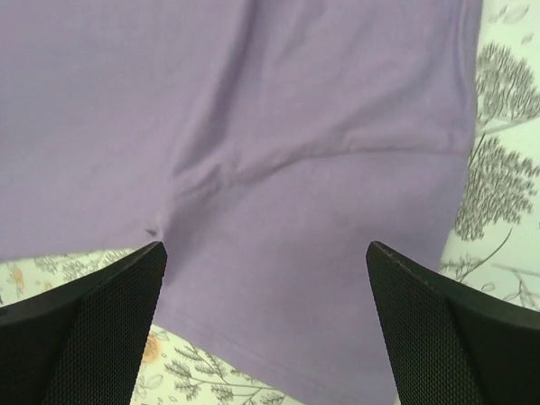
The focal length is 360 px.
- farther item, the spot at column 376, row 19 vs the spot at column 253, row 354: the spot at column 253, row 354
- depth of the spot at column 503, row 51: 7 inches
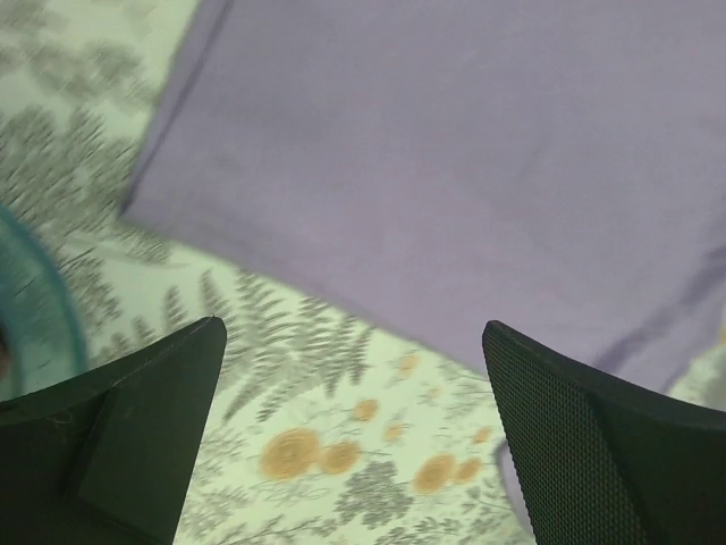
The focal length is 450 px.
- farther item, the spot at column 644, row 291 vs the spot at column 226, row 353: the spot at column 644, row 291
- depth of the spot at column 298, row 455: 11 inches
